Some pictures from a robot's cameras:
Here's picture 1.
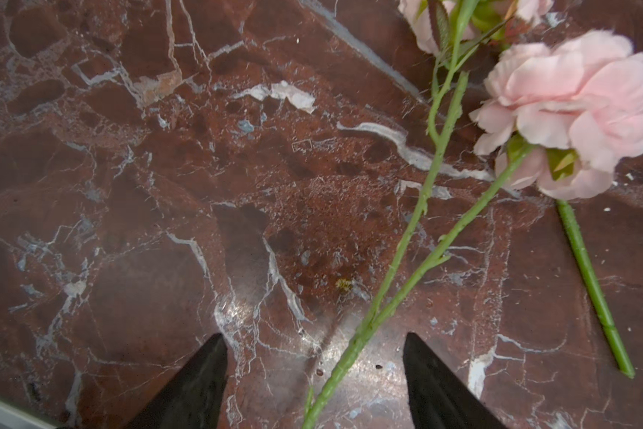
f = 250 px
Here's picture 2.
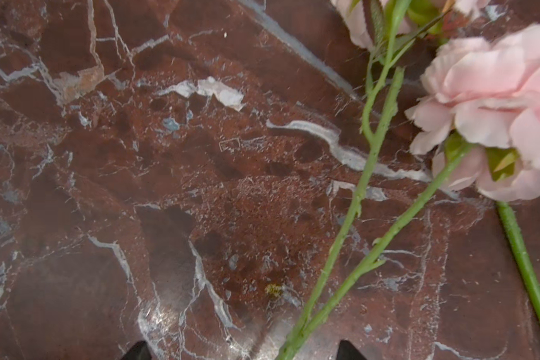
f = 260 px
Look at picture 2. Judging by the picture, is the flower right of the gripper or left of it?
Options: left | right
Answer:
right
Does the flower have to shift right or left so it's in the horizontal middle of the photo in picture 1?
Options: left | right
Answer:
left
